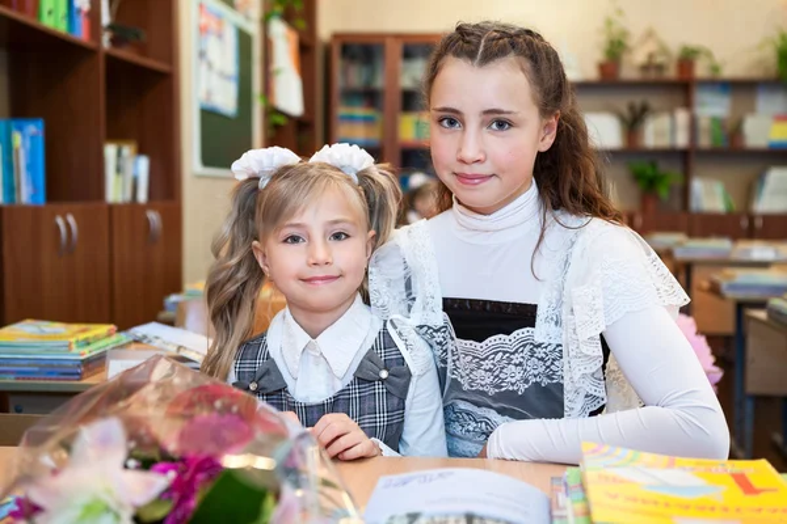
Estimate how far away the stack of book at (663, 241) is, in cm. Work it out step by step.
Edge pixels: (644, 238), (687, 238)
Physical span ≈ 27.7 cm
Span in pixels = 687 - 644 = 43 px
Focal length ≈ 890 px
Distance from the camera = focal length · physical span / span in pixels = 890 · 27.7 / 43 = 573.3 cm
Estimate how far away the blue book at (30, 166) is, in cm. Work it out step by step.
Edge pixels: (27, 118), (29, 204)
Physical span ≈ 28.3 cm
Span in pixels = √((29 - 27)² + (204 - 118)²) = 86 px
Distance from the camera = focal length · physical span / span in pixels = 890 · 28.3 / 86 = 292.9 cm
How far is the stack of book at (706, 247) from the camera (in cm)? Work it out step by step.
Edge pixels: (673, 248), (732, 246)
Physical span ≈ 35.0 cm
Span in pixels = √((732 - 673)² + (248 - 246)²) = 59 px
Distance from the camera = focal length · physical span / span in pixels = 890 · 35.0 / 59 = 528.0 cm
